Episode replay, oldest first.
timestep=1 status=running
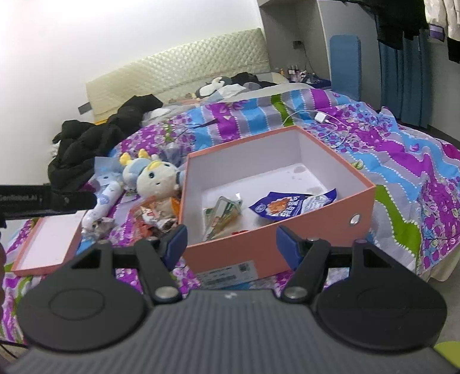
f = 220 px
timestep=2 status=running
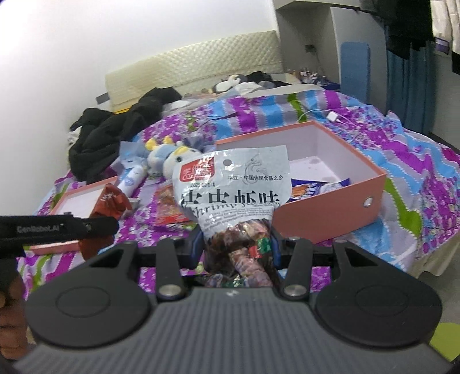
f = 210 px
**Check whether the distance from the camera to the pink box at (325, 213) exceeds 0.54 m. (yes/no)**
no

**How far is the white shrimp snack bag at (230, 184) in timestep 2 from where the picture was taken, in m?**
I'd estimate 0.160 m.

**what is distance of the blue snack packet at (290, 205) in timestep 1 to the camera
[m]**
Estimated at 0.457 m.

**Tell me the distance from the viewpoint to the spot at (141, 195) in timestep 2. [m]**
It's roughly 0.653 m from the lens.

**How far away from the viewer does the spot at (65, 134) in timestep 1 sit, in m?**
Its depth is about 0.998 m.

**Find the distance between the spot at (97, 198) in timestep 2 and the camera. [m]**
0.694 m.

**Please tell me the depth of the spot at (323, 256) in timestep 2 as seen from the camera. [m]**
Close to 0.082 m.

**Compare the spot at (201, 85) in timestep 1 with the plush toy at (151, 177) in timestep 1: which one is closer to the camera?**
It's the plush toy at (151, 177) in timestep 1.

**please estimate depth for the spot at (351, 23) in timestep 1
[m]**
That's 1.410 m.

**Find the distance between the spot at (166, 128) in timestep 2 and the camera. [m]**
Around 0.853 m.

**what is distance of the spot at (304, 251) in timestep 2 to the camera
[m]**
Depth: 0.081 m.

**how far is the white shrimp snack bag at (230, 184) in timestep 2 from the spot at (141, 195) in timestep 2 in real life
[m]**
About 0.579 m.

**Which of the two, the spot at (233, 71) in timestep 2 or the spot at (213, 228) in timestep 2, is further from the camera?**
The spot at (233, 71) in timestep 2 lies farther out.

